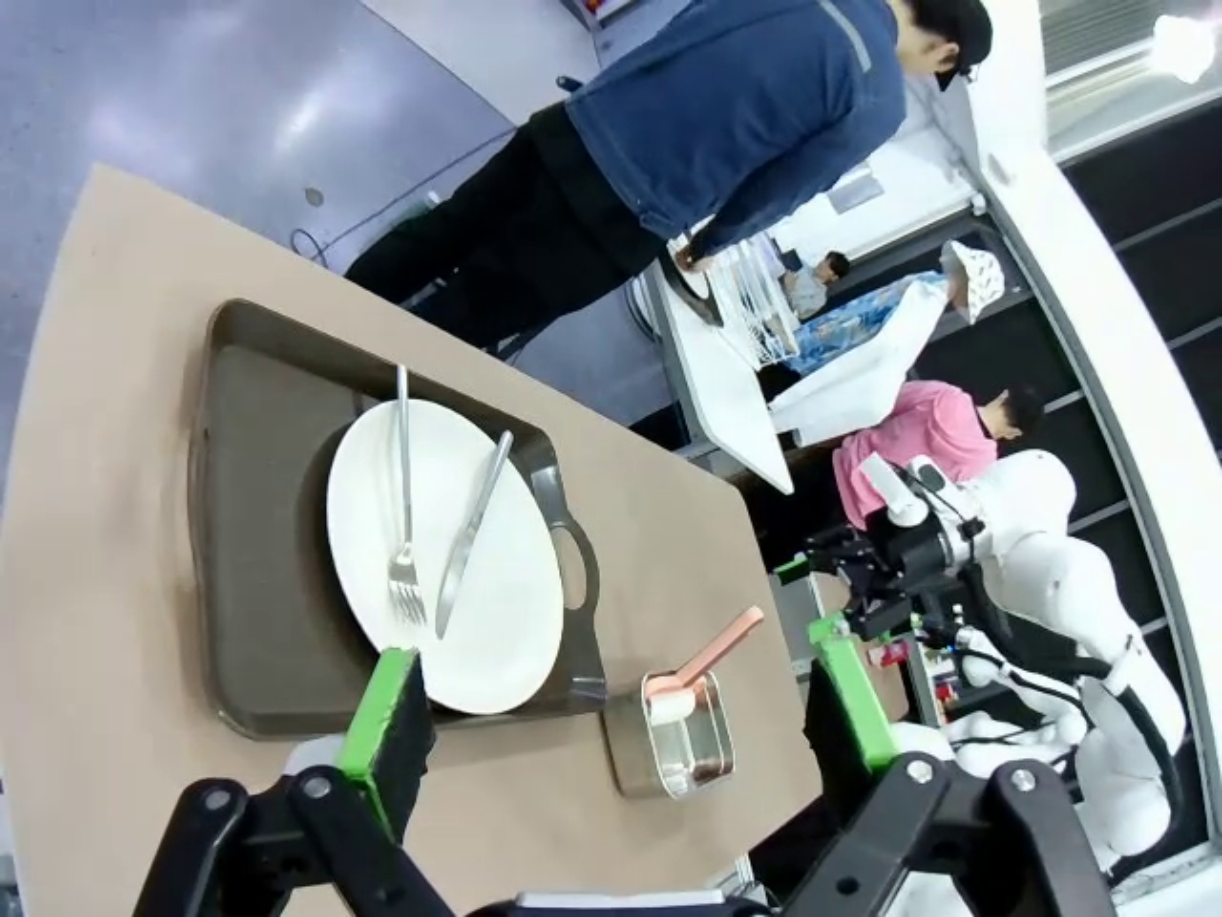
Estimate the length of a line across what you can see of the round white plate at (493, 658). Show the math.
Physical size: about 25.1 cm
Opposite edges: (370, 409), (517, 703)
Apparent size = sqrt((517 - 370)^2 + (703 - 409)^2) = 329 px
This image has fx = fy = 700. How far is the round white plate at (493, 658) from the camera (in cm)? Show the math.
Distance = focal length * physical size / apparent size = 700 * 25.1 / 329 = 53.4 cm
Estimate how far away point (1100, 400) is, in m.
3.35
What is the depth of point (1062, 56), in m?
3.07
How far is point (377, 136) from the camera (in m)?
2.18
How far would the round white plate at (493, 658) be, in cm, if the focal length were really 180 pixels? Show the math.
Distance = focal length * physical size / apparent size = 180 * 25.1 / 329 = 13.7 cm
